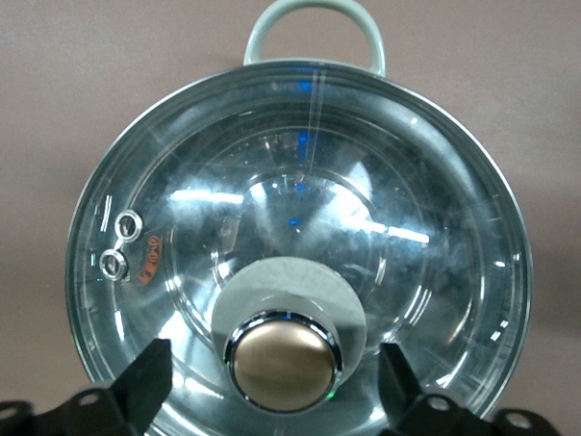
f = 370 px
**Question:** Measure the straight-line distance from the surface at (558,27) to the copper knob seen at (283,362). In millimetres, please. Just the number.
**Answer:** 325

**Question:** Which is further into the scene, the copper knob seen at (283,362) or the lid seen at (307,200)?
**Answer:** lid

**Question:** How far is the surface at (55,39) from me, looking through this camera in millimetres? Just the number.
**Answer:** 305

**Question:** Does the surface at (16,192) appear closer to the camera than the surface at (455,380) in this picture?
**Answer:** No.

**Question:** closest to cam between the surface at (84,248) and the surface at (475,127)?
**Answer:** surface at (84,248)

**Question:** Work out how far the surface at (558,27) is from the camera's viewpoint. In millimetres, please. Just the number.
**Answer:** 282

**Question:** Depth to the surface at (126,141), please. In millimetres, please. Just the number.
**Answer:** 180

